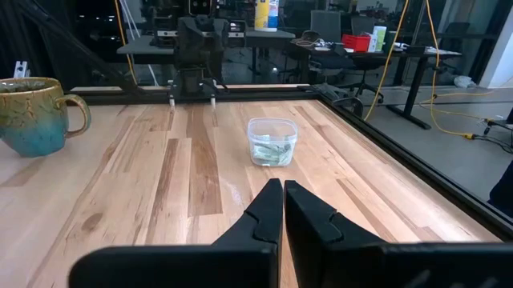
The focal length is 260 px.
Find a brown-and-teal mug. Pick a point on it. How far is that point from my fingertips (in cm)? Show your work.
Where the fingertips would meet: at (286, 189), depth ~ 10.9 cm
Brown-and-teal mug: at (33, 116), depth ~ 38.4 cm
Ahead = object depth - fingertip depth = 38.4 - 10.9 = 27.5 cm
Right of the fingertips ~ -35.1 cm
Down from the fingertips ~ -6.2 cm
Distance = sqrt(ahead**2 + right**2 + down**2) = sqrt(27.5**2 + (-35.1)**2 + (-6.2)**2) = 45.0 cm
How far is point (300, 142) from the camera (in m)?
0.516
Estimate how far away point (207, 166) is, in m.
0.423
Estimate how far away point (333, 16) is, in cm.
273.3
